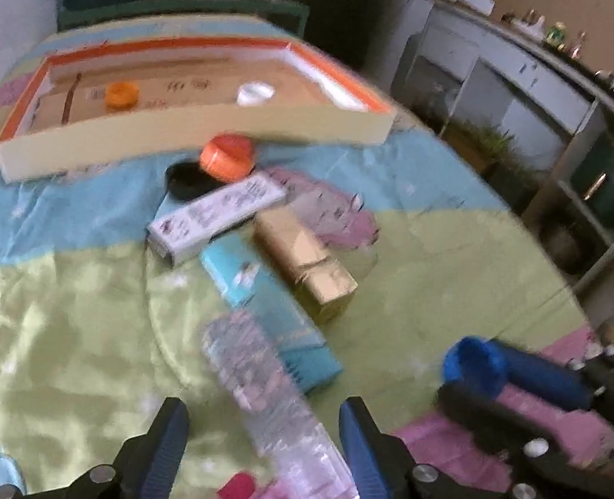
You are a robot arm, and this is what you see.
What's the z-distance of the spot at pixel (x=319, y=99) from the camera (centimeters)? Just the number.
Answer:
33.7
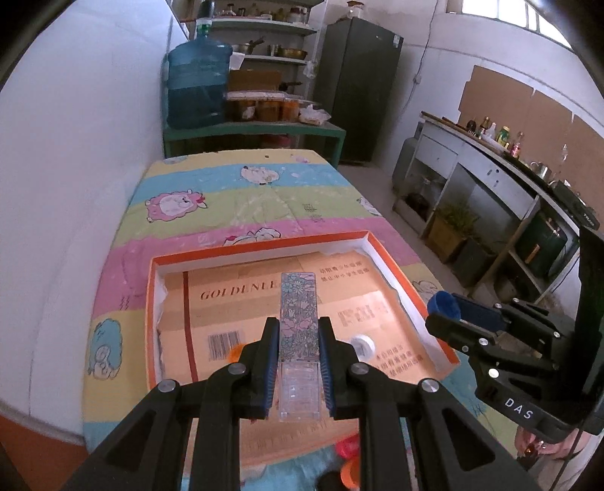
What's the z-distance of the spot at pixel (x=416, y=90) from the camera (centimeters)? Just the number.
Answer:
149.7
